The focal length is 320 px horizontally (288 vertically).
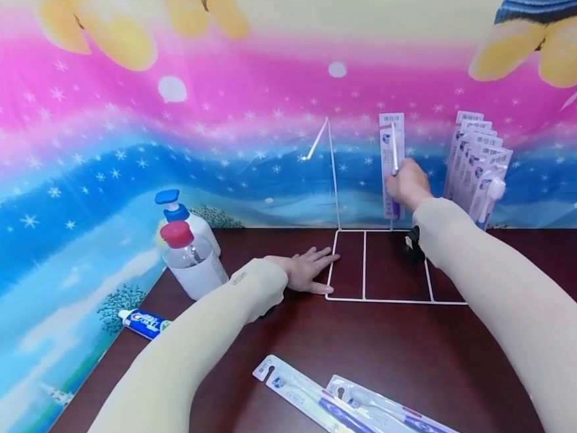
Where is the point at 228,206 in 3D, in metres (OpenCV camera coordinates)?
(-0.126, -0.023, 0.716)

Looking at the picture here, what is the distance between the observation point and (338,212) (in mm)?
695

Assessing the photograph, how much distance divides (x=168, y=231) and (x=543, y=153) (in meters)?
0.669

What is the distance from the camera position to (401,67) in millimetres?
447

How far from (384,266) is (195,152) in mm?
422

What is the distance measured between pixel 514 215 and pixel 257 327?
57.3 centimetres

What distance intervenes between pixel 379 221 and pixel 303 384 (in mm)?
403

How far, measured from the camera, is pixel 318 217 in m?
0.711

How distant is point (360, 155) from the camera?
0.608 metres

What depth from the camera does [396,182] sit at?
1.542 feet

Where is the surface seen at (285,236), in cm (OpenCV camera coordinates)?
(-0.8, 6.3, 92.0)

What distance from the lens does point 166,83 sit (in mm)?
502

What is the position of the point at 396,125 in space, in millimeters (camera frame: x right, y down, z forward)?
(176, -167, 503)

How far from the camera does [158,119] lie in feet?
1.808

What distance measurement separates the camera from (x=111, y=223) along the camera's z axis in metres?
0.594

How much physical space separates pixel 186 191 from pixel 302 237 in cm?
33.0

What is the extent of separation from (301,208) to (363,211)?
0.137 metres

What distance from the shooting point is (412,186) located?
44.4 cm
